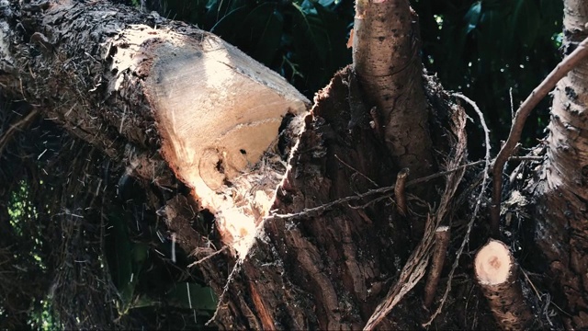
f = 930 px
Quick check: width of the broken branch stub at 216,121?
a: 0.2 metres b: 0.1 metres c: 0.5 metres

a: 0.2 metres

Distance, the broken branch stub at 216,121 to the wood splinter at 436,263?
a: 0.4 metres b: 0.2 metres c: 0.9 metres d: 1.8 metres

a: 0.4 metres

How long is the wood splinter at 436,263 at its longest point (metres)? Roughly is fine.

0.1 metres

